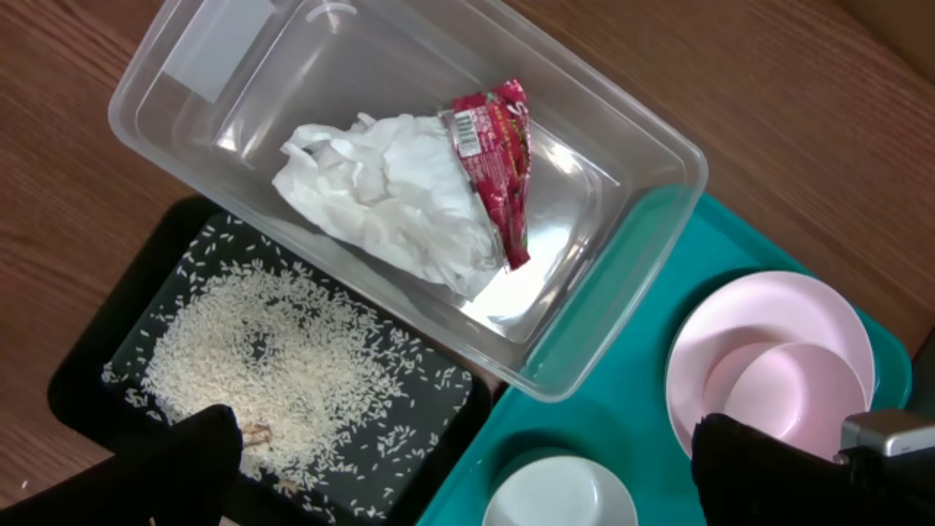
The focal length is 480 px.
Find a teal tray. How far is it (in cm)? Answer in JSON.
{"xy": [608, 422], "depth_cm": 40.2}
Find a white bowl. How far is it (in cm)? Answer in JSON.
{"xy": [563, 491], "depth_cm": 39.6}
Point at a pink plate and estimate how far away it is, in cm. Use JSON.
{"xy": [775, 307], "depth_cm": 40.0}
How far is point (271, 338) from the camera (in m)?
0.37
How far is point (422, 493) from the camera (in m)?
0.39
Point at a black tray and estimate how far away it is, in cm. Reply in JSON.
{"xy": [92, 409], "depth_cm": 35.6}
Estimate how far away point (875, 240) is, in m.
0.42
